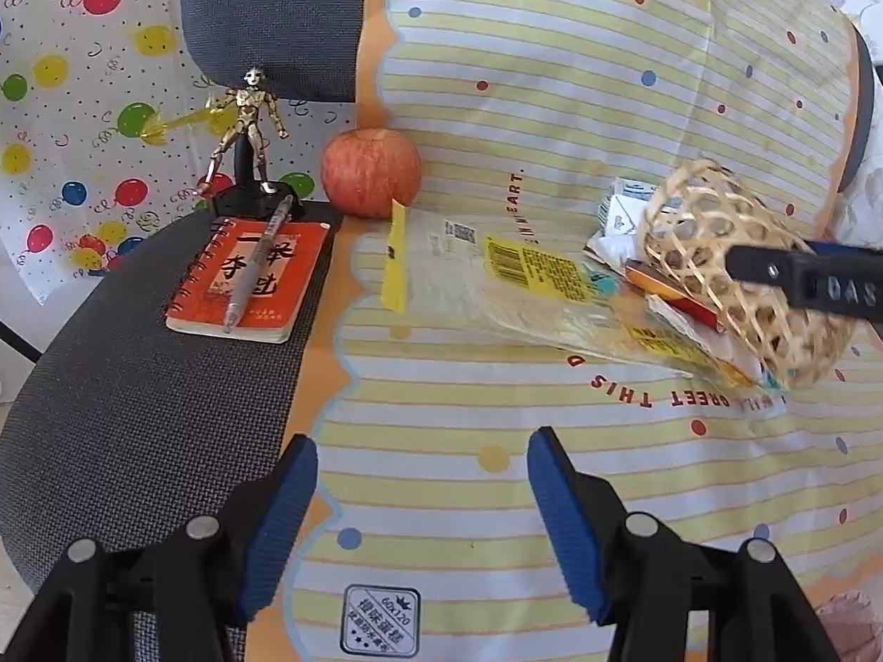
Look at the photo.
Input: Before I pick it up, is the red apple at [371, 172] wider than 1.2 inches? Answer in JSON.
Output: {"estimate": true}
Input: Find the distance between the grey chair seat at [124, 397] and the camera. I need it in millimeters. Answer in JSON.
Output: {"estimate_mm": 190}
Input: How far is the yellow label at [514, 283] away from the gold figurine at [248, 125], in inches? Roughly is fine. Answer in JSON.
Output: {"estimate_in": 9}
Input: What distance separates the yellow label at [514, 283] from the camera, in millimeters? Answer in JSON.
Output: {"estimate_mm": 232}
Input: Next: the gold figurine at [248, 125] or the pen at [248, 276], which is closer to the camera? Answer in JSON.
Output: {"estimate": "pen"}
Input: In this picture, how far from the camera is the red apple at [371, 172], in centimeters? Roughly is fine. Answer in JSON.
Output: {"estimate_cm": 29}
